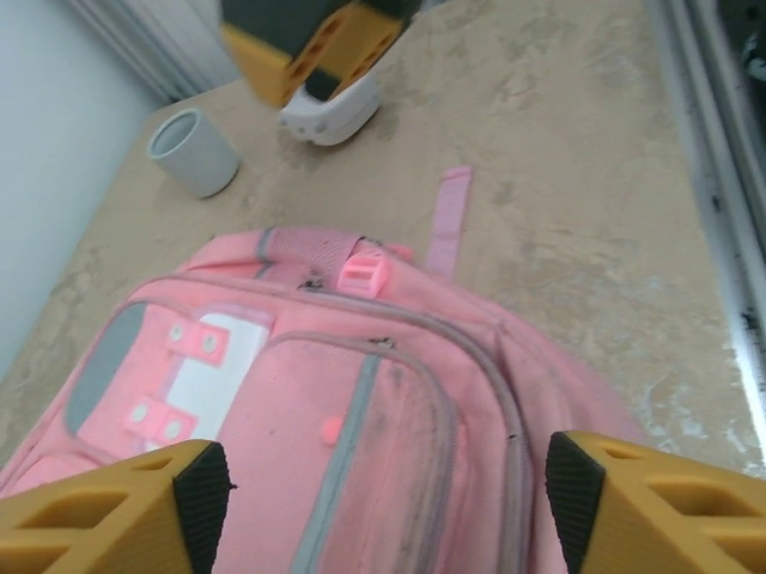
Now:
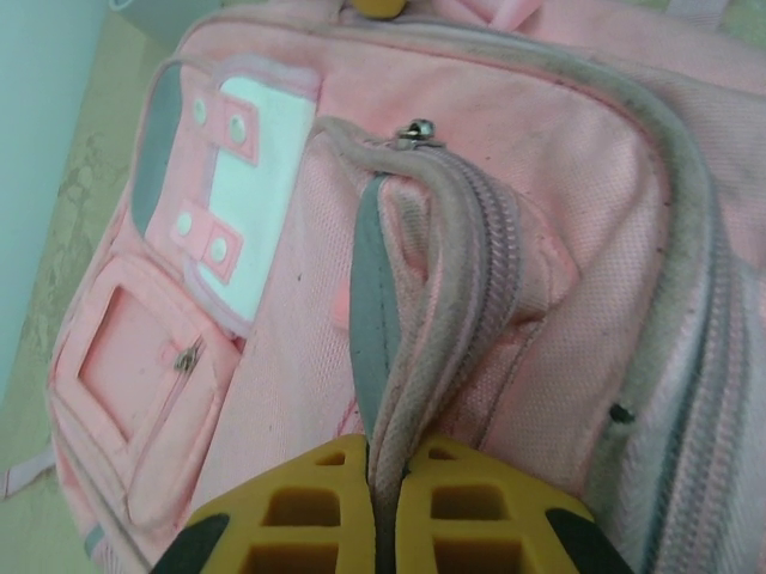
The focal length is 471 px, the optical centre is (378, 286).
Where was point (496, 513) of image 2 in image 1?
on the gripper
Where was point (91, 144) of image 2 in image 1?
[94, 253]
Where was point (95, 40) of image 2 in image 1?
[115, 164]
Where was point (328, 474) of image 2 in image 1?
on the gripper
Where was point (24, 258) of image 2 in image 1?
[0, 350]
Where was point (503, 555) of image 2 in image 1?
on the gripper
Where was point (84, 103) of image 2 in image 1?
[94, 216]
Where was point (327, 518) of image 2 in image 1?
on the gripper
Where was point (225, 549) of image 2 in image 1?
on the gripper
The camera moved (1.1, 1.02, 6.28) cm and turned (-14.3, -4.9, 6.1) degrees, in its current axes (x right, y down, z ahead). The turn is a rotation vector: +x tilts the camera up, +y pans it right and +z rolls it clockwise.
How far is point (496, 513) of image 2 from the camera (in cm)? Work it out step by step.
In image 1: it moves with the camera, so can't triangulate
Depth by eye ≈ 6.7 cm
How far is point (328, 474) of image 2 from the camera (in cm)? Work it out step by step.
In image 1: it moves with the camera, so can't triangulate
Depth by eye ≈ 7.4 cm
